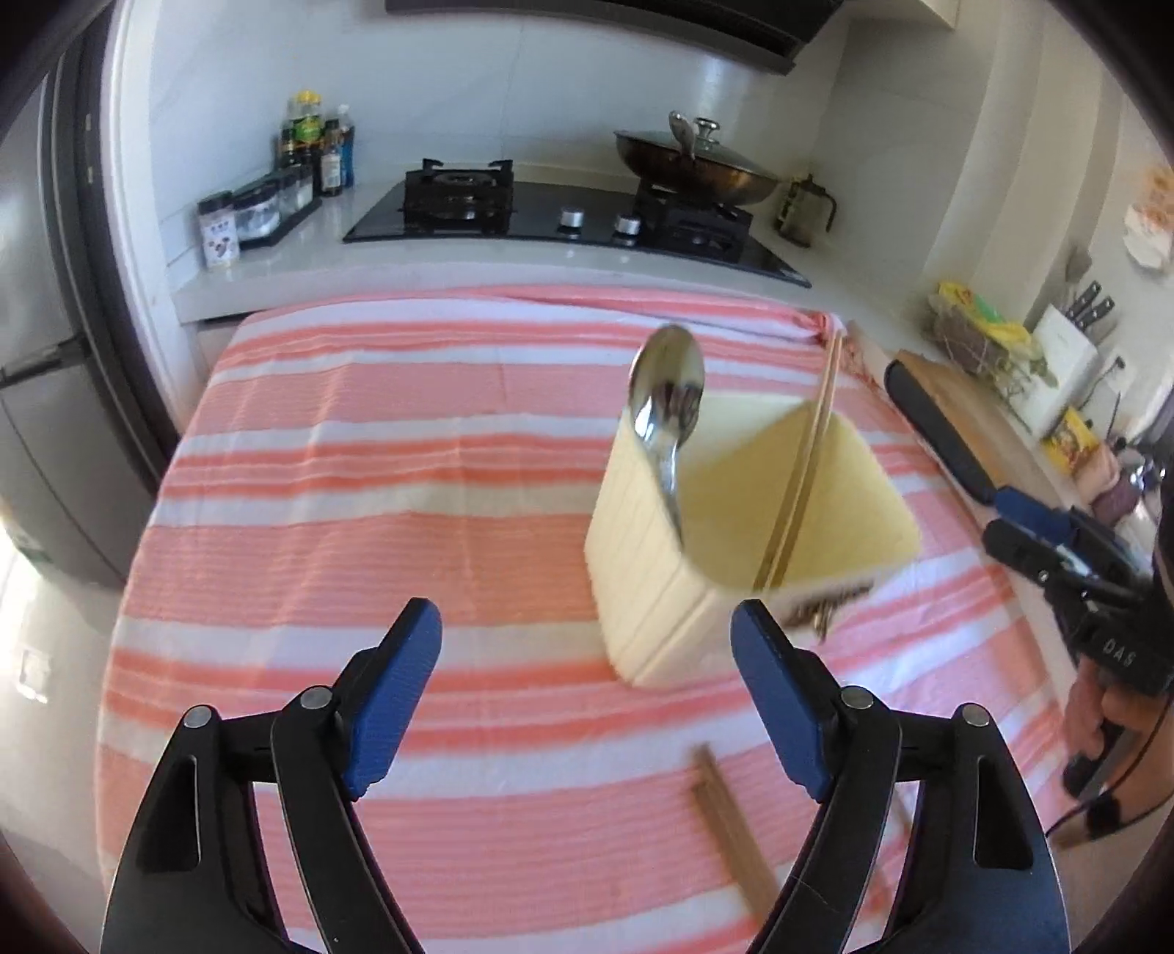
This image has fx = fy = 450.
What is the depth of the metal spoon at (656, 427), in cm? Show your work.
Actual size ≈ 3.0 cm
Opposite edges: (632, 424), (691, 433)
Apparent size = √((691 - 632)² + (433 - 424)²) = 60 px
Distance from the camera = focal length · actual size / apparent size = 450 · 3.0 / 60 = 22.5 cm
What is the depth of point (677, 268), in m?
0.579
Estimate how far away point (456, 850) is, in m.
0.172
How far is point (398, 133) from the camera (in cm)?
72.2
